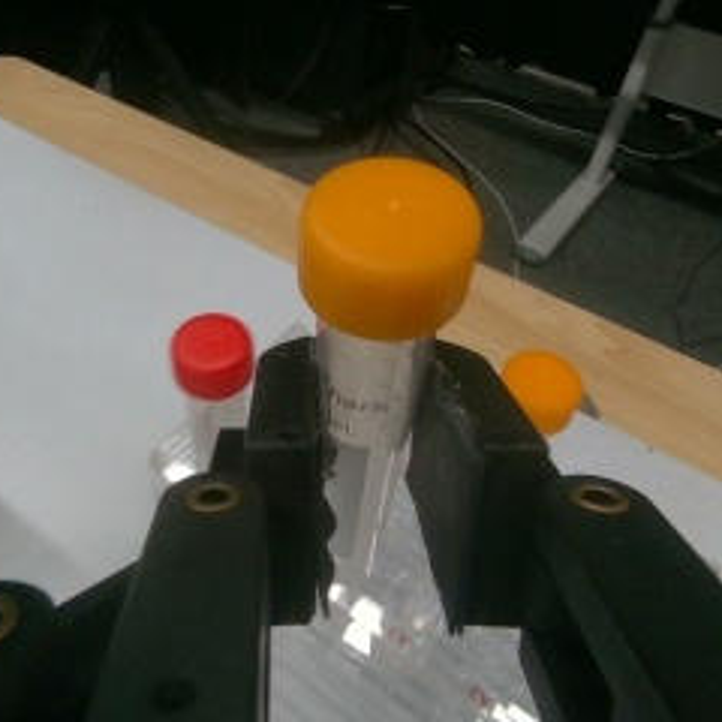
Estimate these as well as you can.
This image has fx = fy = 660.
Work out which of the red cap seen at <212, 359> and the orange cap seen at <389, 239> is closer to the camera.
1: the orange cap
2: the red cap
1: the orange cap

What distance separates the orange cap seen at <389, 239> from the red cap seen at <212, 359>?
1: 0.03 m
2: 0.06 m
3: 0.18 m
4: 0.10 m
4: 0.10 m

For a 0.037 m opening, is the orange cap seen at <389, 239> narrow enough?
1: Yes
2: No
1: Yes

